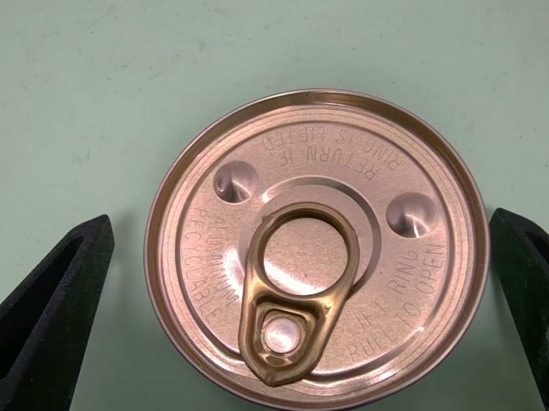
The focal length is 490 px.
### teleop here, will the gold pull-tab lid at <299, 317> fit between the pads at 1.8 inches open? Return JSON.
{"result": true}

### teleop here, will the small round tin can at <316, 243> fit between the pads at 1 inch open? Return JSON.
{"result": false}

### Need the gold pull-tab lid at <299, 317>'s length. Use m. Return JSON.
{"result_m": 0.04}

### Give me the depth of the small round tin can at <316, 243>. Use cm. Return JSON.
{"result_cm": 10}

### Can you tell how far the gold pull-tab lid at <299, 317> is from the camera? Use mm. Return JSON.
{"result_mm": 93}

